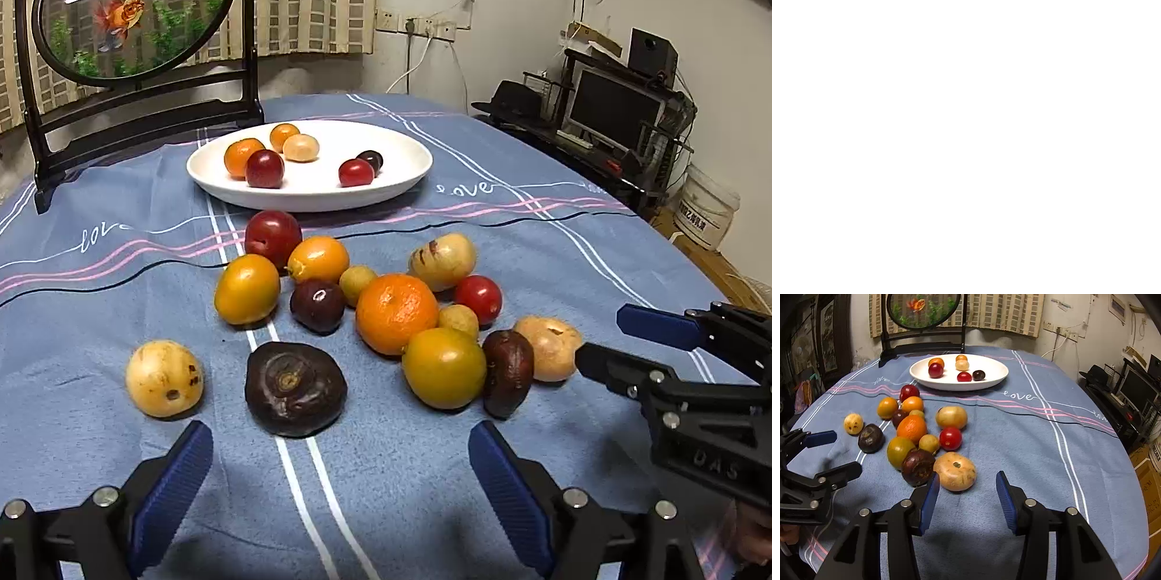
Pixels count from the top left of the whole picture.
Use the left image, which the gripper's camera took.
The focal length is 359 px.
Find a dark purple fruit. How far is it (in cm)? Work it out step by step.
Position in the image: (296, 388)
Endpoints: (245, 385), (347, 395)
Apparent size = √((347 - 245)² + (395 - 385)²) = 102 px
Actual size ≈ 4.6 cm
Distance from the camera = focal length · actual size / apparent size = 359 · 4.6 / 102 = 16.2 cm
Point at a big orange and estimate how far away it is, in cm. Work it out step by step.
Position in the image: (395, 314)
Endpoints: (361, 338), (427, 285)
Apparent size = √((427 - 361)² + (338 - 285)²) = 85 px
Actual size ≈ 4.5 cm
Distance from the camera = focal length · actual size / apparent size = 359 · 4.5 / 85 = 19.0 cm
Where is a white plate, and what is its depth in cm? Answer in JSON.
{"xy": [397, 186], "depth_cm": 27.8}
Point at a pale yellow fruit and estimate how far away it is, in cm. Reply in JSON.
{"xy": [165, 378], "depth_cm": 14.7}
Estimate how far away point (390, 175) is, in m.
0.355
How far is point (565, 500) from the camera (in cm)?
6.4
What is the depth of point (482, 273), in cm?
24.6
